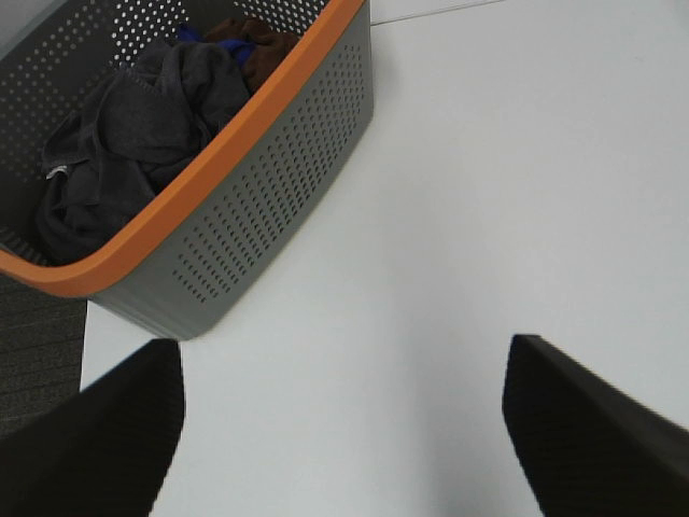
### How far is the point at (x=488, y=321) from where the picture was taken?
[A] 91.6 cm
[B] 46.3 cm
[B] 46.3 cm

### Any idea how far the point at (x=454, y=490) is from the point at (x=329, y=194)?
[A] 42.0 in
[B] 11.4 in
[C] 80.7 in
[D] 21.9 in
[B] 11.4 in

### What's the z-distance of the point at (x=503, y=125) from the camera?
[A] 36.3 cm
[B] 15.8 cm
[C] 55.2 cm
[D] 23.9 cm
[C] 55.2 cm

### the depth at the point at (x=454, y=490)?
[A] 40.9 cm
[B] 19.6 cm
[A] 40.9 cm

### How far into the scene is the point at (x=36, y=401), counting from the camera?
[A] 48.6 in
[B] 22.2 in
[A] 48.6 in

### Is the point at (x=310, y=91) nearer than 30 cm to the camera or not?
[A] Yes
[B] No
[B] No

